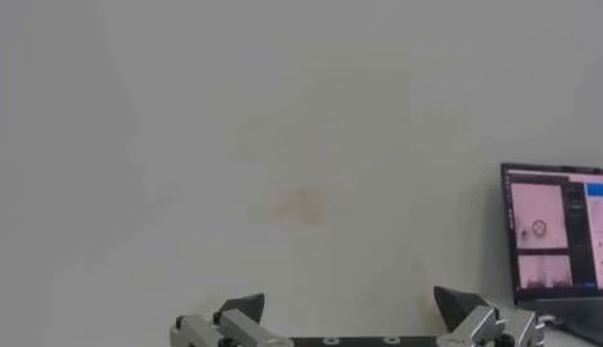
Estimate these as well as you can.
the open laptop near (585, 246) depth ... 72.3 cm
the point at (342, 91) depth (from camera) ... 72.7 cm
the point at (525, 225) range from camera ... 71.2 cm
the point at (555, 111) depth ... 79.0 cm
